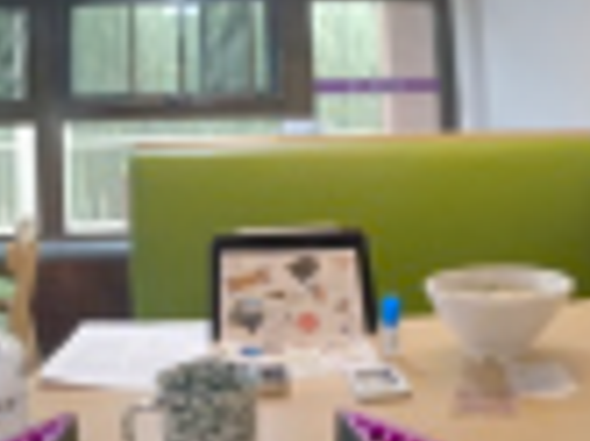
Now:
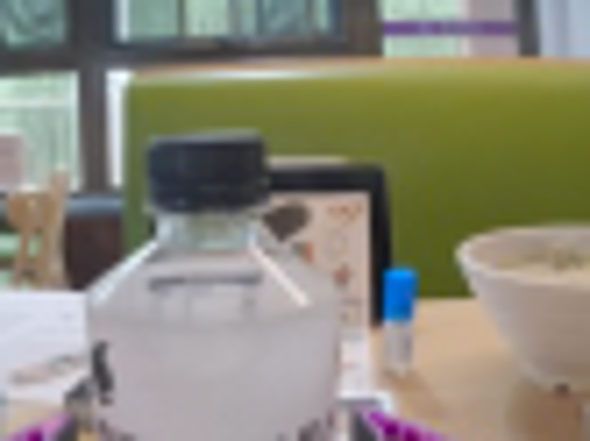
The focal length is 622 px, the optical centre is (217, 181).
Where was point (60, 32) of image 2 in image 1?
[19, 85]
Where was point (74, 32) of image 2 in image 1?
[32, 86]
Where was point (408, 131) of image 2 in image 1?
[367, 208]
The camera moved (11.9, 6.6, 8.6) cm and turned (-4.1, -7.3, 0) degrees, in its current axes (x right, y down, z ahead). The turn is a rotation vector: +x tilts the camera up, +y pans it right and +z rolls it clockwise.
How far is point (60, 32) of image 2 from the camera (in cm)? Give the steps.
Same point in image 1: (19, 85)
Lens distortion: too large to triangulate
Depth: about 287.6 cm
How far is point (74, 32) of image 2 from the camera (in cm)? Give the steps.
Same point in image 1: (32, 86)
Lens distortion: too large to triangulate
Depth: about 287.0 cm
